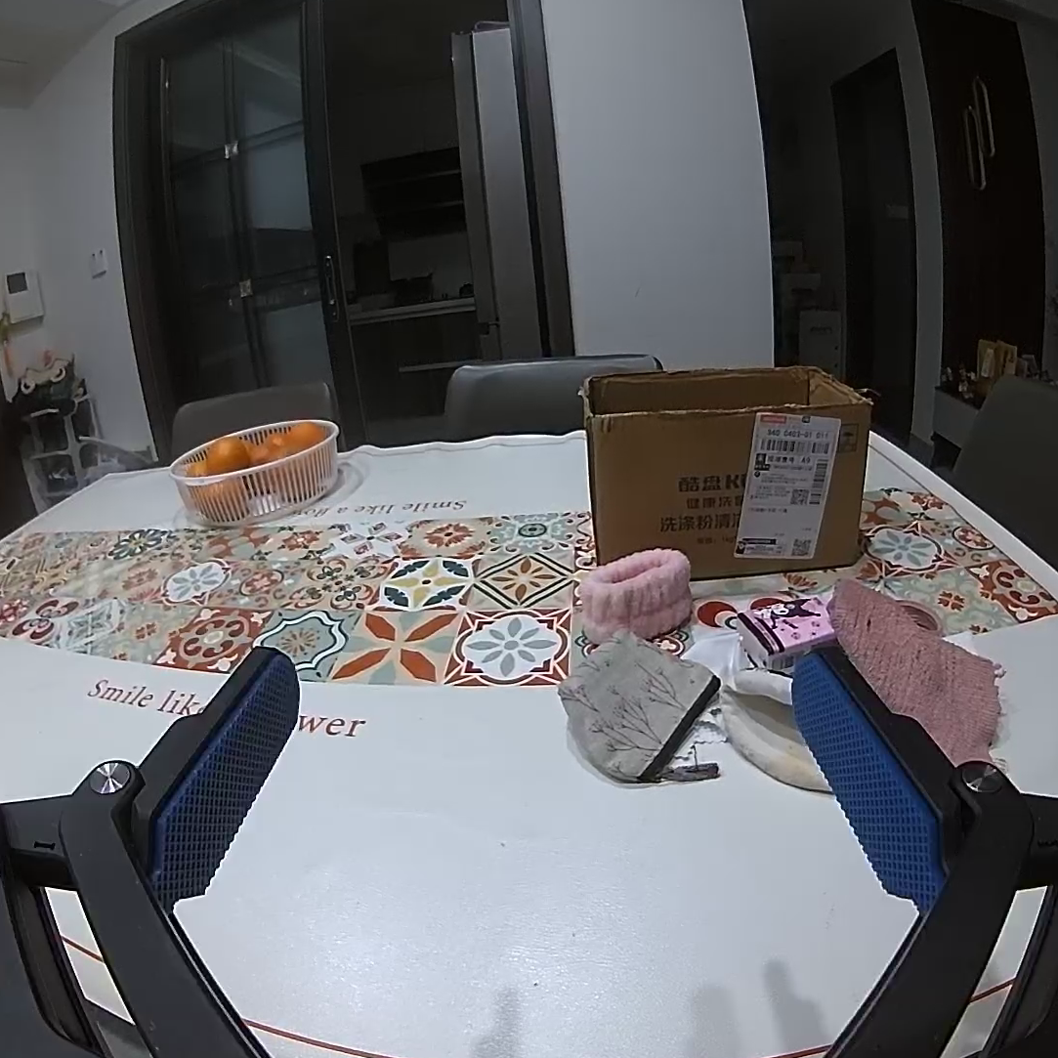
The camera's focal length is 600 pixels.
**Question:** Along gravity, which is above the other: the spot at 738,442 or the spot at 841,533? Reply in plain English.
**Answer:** It's the spot at 738,442.

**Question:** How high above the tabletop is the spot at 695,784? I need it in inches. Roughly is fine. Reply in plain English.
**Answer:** It's 0 in up.

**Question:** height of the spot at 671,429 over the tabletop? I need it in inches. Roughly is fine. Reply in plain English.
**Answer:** It's 5 in up.

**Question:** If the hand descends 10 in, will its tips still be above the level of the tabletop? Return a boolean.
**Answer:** false

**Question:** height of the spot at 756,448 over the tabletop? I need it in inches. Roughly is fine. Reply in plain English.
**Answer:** It's 5 in up.

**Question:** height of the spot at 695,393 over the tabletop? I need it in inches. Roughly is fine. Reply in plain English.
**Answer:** Its height is 5 in.

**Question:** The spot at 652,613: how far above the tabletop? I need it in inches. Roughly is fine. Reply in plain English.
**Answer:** It's 1 in up.

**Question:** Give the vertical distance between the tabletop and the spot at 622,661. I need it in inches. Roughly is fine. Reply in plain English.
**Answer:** Its height is 1 in.

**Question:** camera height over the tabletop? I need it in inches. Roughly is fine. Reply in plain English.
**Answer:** It's 11 in up.

